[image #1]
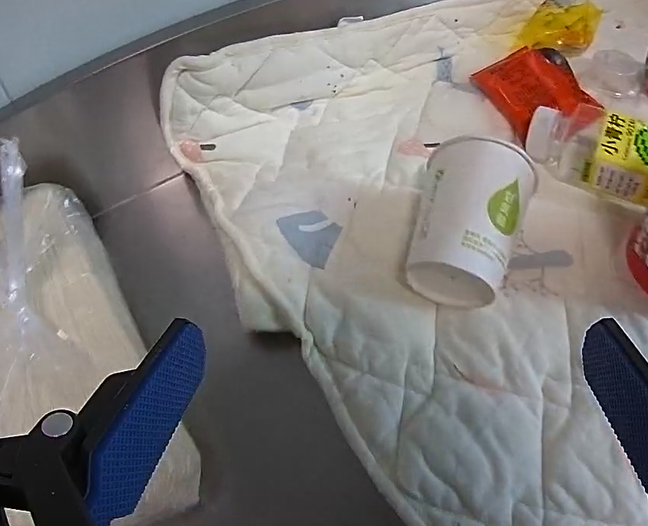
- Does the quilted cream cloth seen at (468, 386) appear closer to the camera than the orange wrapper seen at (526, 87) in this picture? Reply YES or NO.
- YES
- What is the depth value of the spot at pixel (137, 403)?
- 8.8 centimeters
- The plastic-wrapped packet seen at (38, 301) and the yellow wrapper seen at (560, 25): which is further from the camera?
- the yellow wrapper
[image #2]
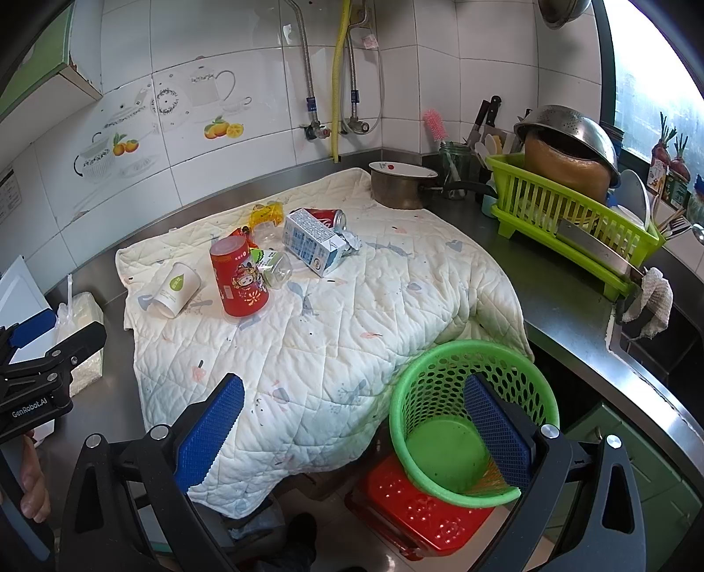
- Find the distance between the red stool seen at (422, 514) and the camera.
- 40.7 centimeters
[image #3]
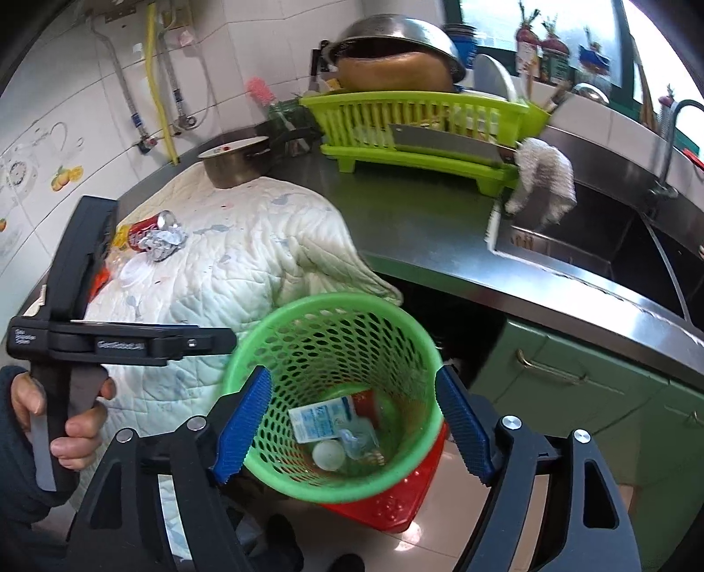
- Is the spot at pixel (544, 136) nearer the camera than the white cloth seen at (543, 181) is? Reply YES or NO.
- NO
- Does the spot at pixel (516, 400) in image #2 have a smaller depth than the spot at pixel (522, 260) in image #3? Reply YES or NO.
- NO
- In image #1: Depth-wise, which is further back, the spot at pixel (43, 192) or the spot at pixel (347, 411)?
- the spot at pixel (43, 192)
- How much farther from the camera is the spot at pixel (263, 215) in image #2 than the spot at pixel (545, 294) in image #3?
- 33.6 centimeters
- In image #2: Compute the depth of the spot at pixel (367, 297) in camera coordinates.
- 41.6 centimeters
